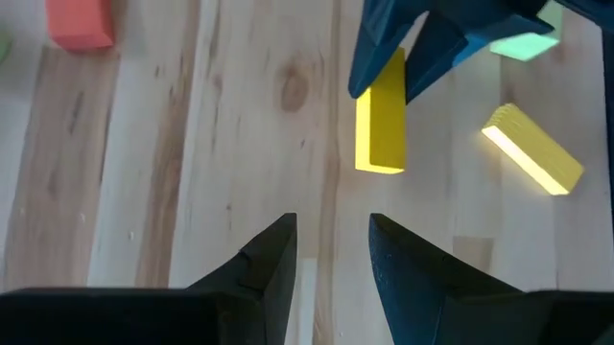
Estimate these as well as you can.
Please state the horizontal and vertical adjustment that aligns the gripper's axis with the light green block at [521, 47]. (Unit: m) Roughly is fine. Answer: right by 0.15 m, up by 0.07 m
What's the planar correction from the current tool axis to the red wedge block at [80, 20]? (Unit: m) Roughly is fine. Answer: left by 0.14 m, up by 0.08 m
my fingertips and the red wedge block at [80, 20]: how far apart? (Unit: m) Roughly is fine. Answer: approximately 0.19 m
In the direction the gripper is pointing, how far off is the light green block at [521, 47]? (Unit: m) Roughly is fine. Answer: approximately 0.15 m
